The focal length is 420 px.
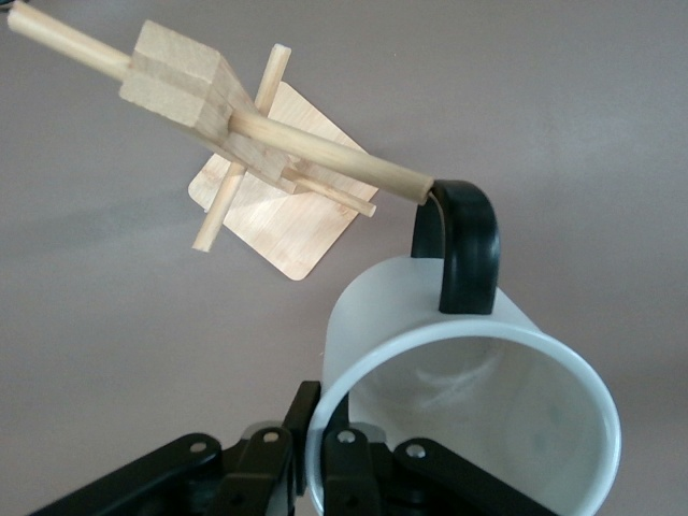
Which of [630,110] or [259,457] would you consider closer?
[259,457]

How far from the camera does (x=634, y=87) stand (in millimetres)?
474

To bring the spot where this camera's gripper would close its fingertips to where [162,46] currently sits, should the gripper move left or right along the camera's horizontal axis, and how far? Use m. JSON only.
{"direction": "left", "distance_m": 0.045}

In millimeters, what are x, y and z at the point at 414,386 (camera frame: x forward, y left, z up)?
(204, -33, -61)

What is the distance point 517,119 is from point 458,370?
0.371m

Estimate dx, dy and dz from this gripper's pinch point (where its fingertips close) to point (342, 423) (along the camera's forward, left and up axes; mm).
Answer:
(-34, -9, 12)

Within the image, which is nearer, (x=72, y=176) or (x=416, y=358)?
(x=416, y=358)

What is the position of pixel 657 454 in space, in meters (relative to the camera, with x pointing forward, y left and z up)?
(0.523, -0.392, -0.242)

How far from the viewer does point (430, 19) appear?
1.492 ft

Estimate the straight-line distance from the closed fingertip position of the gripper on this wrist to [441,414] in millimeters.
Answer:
66

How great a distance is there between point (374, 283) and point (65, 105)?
1.490 ft

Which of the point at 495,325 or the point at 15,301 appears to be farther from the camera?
the point at 15,301

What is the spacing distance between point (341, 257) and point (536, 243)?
0.755 feet

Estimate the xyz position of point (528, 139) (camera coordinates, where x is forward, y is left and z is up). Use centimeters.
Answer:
(47.4, -20.7, 14.1)

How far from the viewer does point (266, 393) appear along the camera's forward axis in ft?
1.603

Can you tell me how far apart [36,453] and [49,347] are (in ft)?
0.418

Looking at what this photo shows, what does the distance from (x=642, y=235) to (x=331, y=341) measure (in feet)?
1.613

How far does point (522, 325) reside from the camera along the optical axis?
0.120 m

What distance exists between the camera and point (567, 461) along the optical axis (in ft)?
0.464

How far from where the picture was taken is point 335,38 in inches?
17.79

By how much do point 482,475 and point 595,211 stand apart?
477 mm

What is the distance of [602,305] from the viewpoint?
1.637ft

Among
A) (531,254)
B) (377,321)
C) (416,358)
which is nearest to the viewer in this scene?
(377,321)

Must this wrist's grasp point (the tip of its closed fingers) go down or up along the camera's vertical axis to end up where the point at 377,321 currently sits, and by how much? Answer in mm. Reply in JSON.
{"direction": "up", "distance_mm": 43}

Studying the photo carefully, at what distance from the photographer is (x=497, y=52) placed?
46.2cm

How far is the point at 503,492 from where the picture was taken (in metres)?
0.094

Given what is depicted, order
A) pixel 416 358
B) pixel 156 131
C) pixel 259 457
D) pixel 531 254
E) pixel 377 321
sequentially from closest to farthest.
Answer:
pixel 259 457
pixel 377 321
pixel 416 358
pixel 156 131
pixel 531 254
